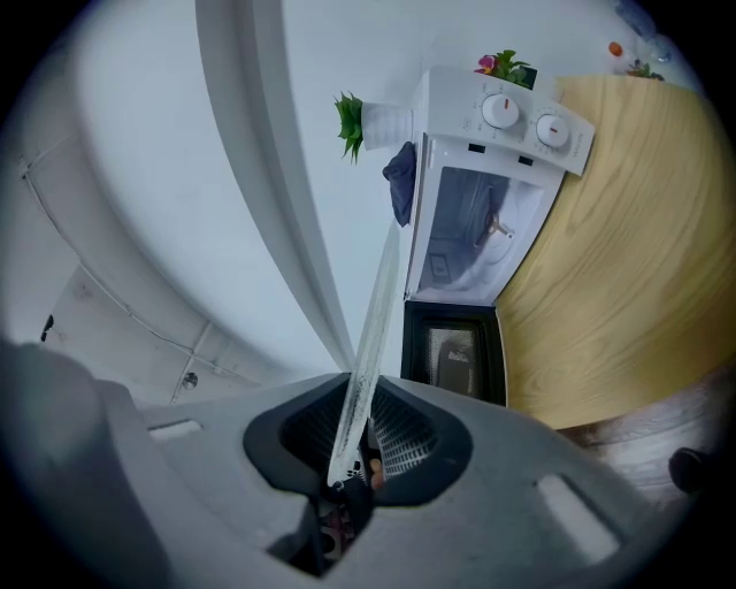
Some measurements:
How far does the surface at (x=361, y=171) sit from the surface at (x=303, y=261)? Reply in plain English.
Taking depth into account, the surface at (x=303, y=261) and the surface at (x=361, y=171) are 0.495 m apart.
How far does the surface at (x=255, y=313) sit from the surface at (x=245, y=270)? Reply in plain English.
Taking depth into account, the surface at (x=245, y=270) and the surface at (x=255, y=313) are 0.452 m apart.
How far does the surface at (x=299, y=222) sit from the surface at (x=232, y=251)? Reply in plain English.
Taking depth into account, the surface at (x=232, y=251) and the surface at (x=299, y=222) are 0.316 m apart.
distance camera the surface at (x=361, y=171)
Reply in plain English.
Relative to the camera, the surface at (x=361, y=171) sits at a depth of 0.461 m.
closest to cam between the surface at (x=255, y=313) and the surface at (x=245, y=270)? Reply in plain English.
Of the two, the surface at (x=255, y=313) and the surface at (x=245, y=270), the one nearest the camera is the surface at (x=245, y=270).
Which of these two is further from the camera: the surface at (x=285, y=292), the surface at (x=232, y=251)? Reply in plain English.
Comparing the surface at (x=232, y=251) and the surface at (x=285, y=292), the more distant object is the surface at (x=285, y=292).
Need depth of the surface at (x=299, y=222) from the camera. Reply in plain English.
The surface at (x=299, y=222) lies at roughly 0.634 m from the camera.
